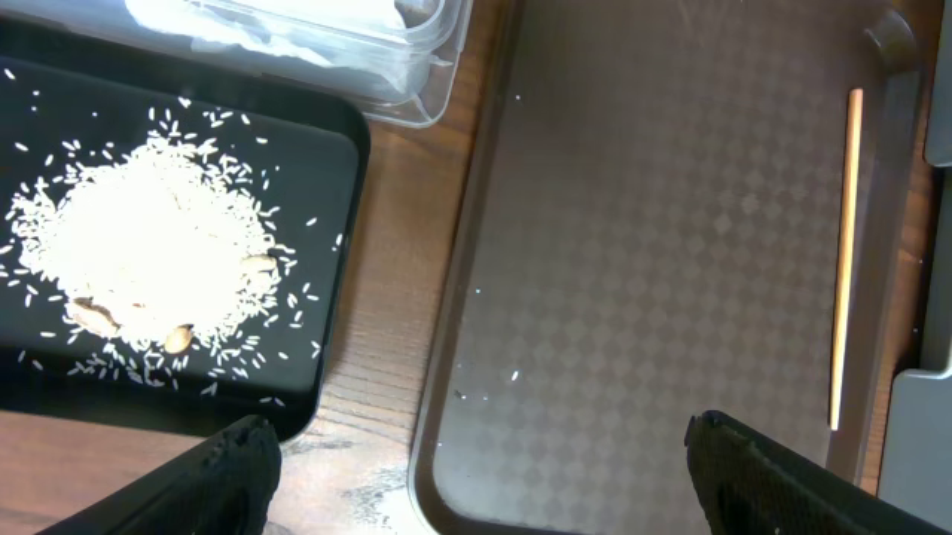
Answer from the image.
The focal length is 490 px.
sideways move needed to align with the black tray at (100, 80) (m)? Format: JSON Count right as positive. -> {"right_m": -0.215}
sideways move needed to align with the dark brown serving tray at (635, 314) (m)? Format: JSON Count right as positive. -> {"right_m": 0.103}
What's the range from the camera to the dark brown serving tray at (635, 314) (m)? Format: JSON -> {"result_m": 0.317}
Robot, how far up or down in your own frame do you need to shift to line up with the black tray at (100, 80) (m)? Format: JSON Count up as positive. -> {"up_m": 0.048}
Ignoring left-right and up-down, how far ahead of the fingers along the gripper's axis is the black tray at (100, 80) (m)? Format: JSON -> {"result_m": 0.219}
